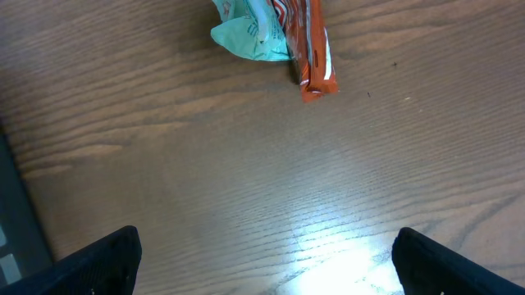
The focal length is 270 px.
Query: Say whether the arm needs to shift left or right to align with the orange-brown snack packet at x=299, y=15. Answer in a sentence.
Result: Relative to the gripper, the orange-brown snack packet at x=299, y=15 is on the right.
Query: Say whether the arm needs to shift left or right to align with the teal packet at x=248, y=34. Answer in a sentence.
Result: Relative to the gripper, the teal packet at x=248, y=34 is on the left.
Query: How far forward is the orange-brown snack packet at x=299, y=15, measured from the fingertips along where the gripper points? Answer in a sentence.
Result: The approach depth from the fingertips to the orange-brown snack packet at x=299, y=15 is about 19.2 centimeters.
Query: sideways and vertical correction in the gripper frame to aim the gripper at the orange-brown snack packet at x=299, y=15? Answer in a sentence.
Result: To line the gripper up with the orange-brown snack packet at x=299, y=15 in its own frame, it should move 3.2 centimeters right and 7.5 centimeters up.
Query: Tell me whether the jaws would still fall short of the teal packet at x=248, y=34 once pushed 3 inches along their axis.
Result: Yep
